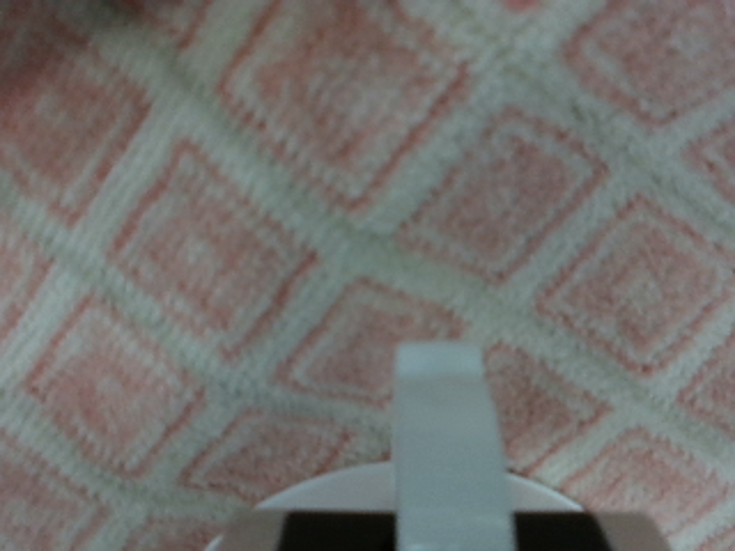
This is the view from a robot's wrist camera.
The distance between the lens and the cloth at [230, 230] is 2.8 inches.
Pixel [129, 295] is at a depth of 3.0 inches.
Pixel [297, 375] is at a depth of 3.2 inches.
From the viewpoint of this photo, pixel [389, 125] is 2.5 inches away.
Pixel [536, 233] sits 3.0 inches from the camera.
The Euclidean distance from the cloth at [230, 230] to pixel [129, 295] measures 0.6 inches.
Pixel [644, 145] appears at a camera distance of 2.8 inches.
